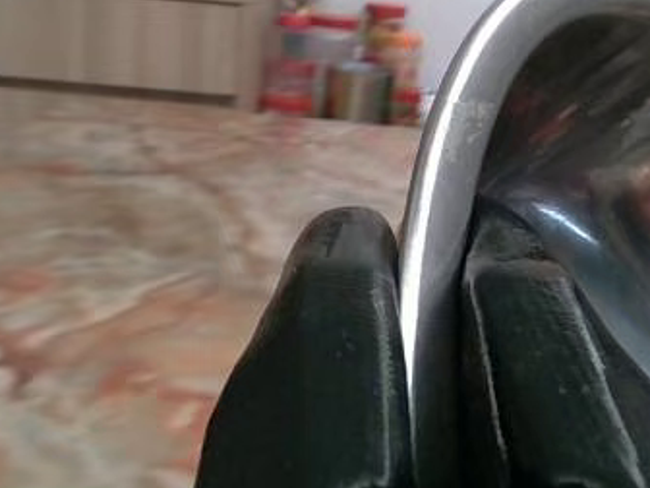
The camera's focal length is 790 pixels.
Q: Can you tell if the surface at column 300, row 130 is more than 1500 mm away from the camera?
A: no
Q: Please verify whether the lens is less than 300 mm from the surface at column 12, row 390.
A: no
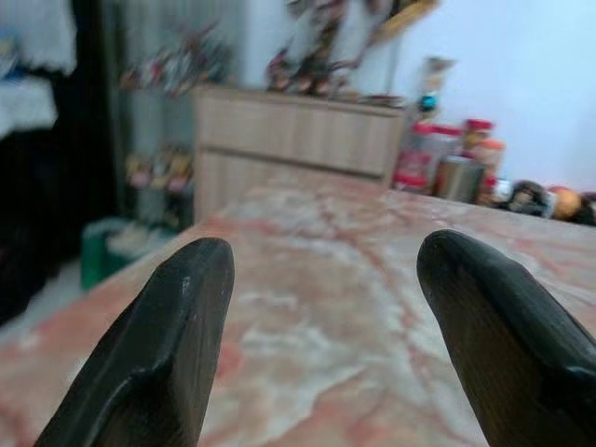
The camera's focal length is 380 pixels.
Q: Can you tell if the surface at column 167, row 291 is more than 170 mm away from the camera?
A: no
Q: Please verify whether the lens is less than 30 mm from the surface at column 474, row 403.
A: no
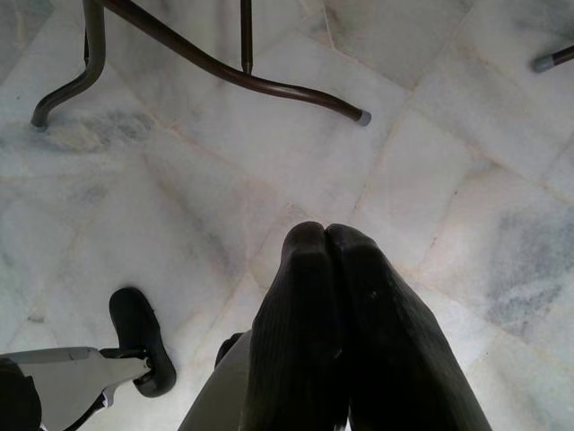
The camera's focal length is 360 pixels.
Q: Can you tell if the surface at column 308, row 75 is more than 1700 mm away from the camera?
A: no
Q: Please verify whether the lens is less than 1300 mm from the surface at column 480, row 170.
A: yes
